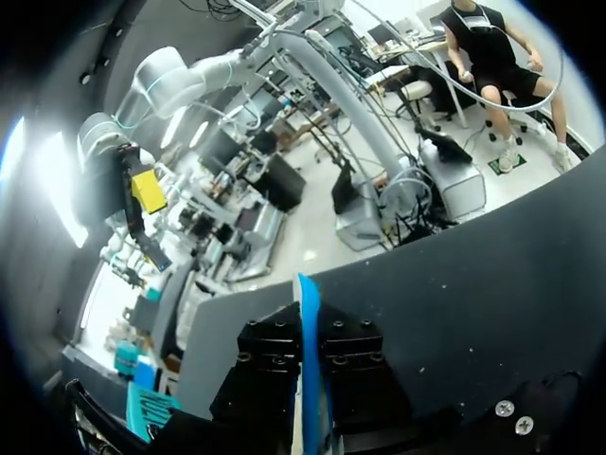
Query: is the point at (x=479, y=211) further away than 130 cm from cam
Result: no
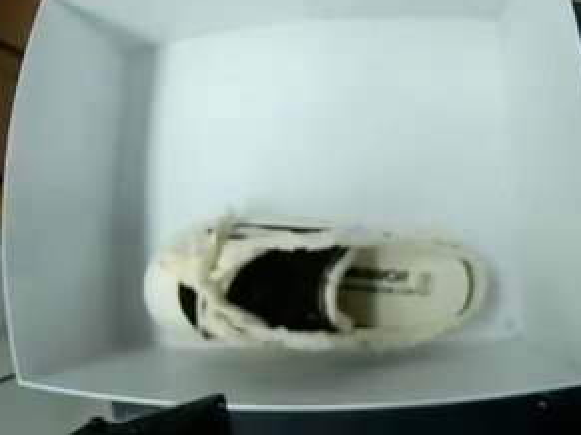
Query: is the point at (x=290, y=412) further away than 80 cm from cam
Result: no
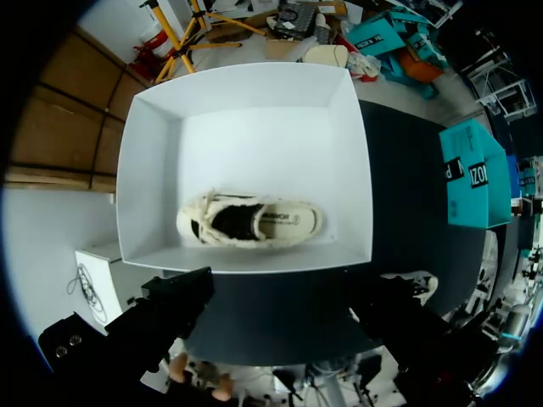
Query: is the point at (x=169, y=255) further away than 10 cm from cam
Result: yes
